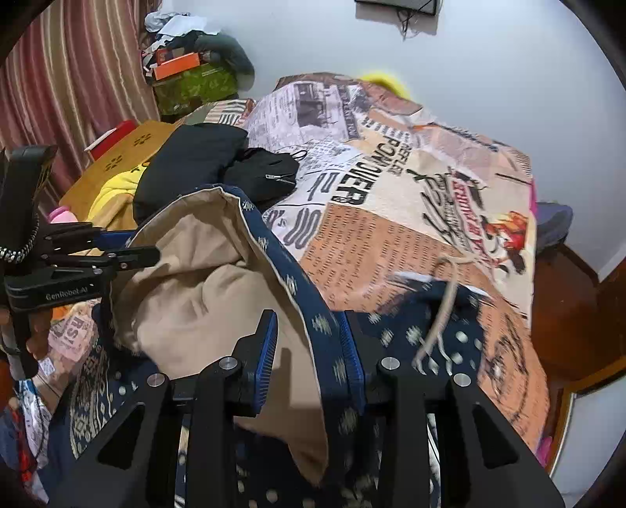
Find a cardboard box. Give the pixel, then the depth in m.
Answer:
[117,164], 0.574 m

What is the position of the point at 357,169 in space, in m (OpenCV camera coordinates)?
(0.077, -0.132, 0.335)

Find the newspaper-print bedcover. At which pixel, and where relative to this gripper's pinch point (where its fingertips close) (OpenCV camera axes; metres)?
[391, 235], offset (0.095, -0.062, 0.127)

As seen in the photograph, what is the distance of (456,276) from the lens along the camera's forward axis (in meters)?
0.204

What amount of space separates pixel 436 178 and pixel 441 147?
10.5 cm

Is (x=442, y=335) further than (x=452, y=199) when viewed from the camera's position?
No

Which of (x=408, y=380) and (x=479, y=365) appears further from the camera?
(x=479, y=365)

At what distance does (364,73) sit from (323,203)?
1216mm

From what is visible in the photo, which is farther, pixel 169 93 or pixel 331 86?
pixel 169 93

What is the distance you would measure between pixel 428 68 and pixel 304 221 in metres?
1.210

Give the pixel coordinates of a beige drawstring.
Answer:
(446,305)

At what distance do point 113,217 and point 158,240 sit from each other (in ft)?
0.966

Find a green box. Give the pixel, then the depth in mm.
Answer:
(196, 86), 1085 mm

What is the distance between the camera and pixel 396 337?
15.2 centimetres

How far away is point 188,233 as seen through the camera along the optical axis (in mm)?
199

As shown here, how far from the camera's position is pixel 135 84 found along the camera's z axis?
1014 millimetres

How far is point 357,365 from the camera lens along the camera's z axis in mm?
75

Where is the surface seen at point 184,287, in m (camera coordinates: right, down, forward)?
(-0.112, 0.027, 0.202)

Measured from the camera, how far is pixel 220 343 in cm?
16.9

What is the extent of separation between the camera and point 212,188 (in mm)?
179

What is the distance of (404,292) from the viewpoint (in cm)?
22.1
